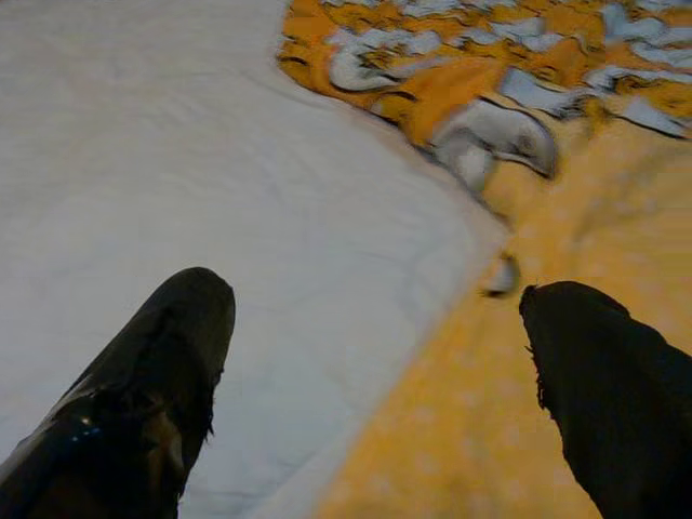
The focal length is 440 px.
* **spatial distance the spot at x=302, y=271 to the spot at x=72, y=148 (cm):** 33.5
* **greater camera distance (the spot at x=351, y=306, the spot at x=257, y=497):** spot at x=351, y=306
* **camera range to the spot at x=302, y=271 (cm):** 33.6
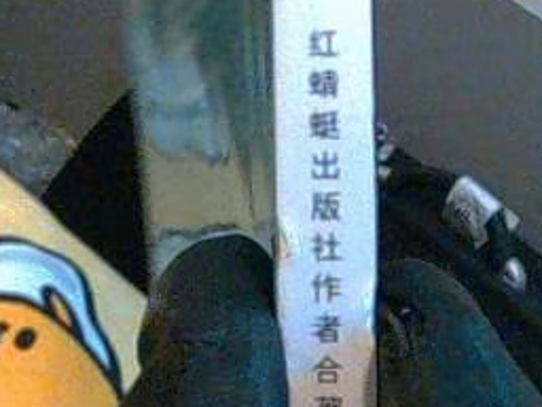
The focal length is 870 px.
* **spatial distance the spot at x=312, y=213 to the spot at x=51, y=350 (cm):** 32.0
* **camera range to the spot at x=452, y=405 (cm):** 6.7
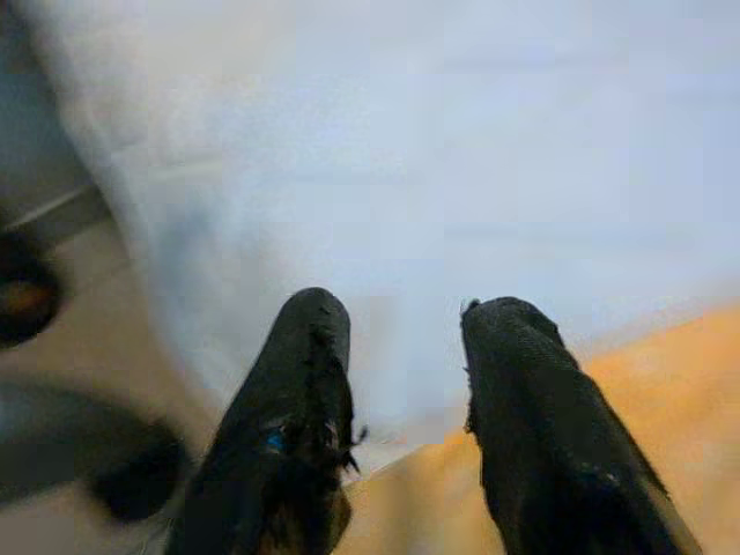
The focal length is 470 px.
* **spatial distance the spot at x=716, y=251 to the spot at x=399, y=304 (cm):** 11.3
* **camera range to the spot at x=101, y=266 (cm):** 90.3
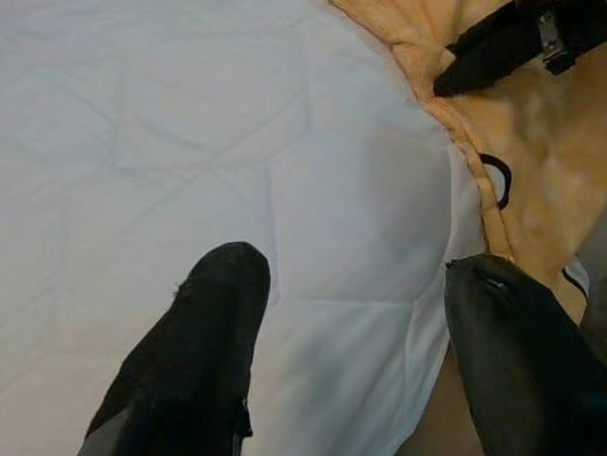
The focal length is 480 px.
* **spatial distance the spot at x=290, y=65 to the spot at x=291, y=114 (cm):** 3.7
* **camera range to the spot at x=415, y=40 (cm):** 29.7
